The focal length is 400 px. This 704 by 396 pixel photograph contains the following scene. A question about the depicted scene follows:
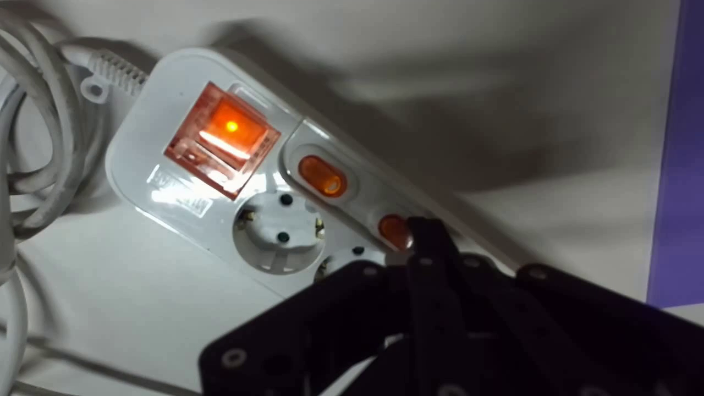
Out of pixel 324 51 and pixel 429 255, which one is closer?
pixel 429 255

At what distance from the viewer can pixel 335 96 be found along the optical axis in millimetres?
192

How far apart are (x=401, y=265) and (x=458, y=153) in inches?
3.51

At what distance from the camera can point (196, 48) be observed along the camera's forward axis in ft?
0.482

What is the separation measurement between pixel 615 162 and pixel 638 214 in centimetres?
3.4

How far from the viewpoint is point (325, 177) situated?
165 mm

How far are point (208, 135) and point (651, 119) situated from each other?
0.681 feet

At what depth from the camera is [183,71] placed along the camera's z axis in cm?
14.9

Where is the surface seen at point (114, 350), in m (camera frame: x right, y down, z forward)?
(-0.141, 0.089, 0.238)

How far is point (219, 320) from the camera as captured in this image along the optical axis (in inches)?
9.15

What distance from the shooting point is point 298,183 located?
16.7 cm

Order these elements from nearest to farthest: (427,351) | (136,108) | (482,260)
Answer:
(427,351) < (482,260) < (136,108)

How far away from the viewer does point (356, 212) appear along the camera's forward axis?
173mm

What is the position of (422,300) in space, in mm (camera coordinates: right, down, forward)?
(17, 25, 100)

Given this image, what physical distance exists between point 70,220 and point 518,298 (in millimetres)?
219

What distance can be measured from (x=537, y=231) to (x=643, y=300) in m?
0.081

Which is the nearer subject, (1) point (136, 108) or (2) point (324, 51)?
(1) point (136, 108)

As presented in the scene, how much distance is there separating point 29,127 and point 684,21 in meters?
0.310

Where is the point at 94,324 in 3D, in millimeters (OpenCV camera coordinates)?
(-149, 72, 232)

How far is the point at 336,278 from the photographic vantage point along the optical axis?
117mm

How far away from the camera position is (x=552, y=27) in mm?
184

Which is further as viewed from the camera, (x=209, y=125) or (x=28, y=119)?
(x=28, y=119)

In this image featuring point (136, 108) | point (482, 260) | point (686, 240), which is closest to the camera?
point (482, 260)
